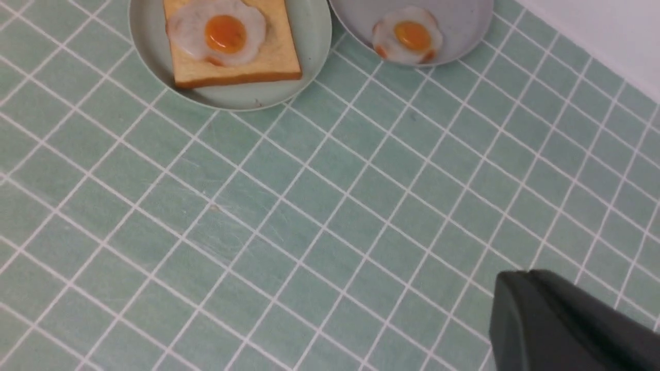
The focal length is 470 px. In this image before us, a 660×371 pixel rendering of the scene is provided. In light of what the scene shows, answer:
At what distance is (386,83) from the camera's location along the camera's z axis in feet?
1.616

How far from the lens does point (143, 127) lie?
432 millimetres

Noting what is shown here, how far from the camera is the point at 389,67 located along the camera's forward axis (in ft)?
1.634

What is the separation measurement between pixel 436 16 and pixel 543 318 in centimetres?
48.5

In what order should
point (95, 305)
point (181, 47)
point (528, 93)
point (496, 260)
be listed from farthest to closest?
point (528, 93) → point (496, 260) → point (181, 47) → point (95, 305)

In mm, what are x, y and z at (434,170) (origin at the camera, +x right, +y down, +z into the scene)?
(97, -24, 478)

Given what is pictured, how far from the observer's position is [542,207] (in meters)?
0.490

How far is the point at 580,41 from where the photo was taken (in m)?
0.552

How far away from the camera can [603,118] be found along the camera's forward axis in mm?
535

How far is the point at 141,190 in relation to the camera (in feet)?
1.369

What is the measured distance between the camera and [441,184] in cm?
47.5

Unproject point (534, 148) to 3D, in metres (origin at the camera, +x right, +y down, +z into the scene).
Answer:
(0.210, -0.050, 0.508)

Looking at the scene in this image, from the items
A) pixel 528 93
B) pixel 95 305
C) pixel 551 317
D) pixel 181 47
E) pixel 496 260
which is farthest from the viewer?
pixel 528 93

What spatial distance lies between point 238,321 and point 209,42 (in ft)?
0.834

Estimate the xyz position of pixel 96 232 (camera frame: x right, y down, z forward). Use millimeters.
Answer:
(-208, 33, 402)

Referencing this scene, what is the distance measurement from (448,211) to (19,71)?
0.421 meters

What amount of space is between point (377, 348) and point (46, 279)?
0.286 meters

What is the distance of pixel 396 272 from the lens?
443 mm

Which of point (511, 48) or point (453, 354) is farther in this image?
point (511, 48)

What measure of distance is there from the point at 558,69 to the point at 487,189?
0.589 feet

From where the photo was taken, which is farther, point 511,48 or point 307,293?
point 511,48

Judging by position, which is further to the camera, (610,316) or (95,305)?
(95,305)

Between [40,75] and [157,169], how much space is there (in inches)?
5.38
